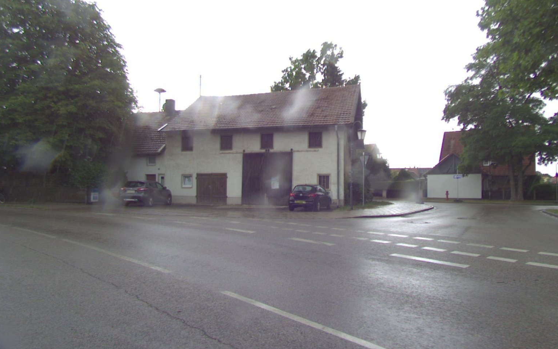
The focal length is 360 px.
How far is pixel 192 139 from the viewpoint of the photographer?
87.5ft

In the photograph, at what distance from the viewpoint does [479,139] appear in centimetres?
3252

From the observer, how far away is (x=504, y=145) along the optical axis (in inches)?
1216

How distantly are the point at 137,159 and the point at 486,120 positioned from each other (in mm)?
29005

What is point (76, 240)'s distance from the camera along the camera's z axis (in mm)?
9716

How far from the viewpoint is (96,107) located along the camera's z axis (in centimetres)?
2290

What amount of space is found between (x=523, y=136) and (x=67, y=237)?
110 ft

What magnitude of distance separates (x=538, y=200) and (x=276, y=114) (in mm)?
28263

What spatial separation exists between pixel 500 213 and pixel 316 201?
9.77 m

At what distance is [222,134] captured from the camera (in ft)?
85.3

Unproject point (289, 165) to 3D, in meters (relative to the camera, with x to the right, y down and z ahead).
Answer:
(0.75, -0.59, 24.38)

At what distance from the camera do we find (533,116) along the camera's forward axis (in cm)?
2998

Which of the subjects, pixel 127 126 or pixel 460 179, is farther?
pixel 460 179

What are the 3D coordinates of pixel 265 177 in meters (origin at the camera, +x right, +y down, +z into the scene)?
(-0.89, 0.22, 24.88)

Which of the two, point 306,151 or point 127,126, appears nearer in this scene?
point 306,151

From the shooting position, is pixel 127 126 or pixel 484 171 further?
pixel 484 171

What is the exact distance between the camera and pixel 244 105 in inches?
1146

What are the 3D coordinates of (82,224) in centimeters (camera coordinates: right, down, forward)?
(-740, 183, 1383)

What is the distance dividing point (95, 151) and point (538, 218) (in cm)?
2509

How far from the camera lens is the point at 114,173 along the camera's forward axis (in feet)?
84.3

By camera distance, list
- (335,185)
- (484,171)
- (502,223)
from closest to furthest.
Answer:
1. (502,223)
2. (335,185)
3. (484,171)

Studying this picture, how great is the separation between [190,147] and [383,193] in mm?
26885

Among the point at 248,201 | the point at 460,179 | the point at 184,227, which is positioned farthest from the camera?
the point at 460,179
